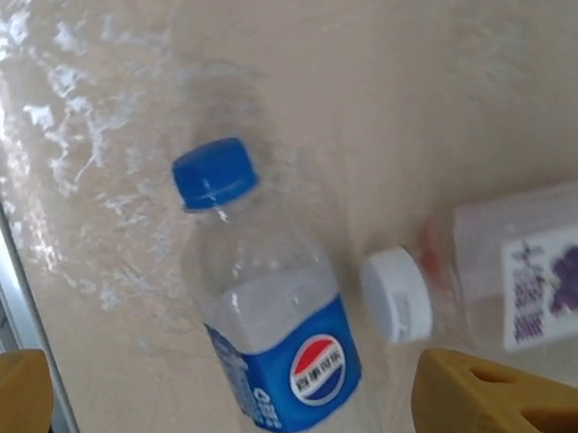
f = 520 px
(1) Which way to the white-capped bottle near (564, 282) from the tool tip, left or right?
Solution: right
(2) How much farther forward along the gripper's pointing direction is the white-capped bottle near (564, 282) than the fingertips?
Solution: around 109 mm
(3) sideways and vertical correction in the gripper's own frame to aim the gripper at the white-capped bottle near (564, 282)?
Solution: right: 138 mm, then down: 62 mm
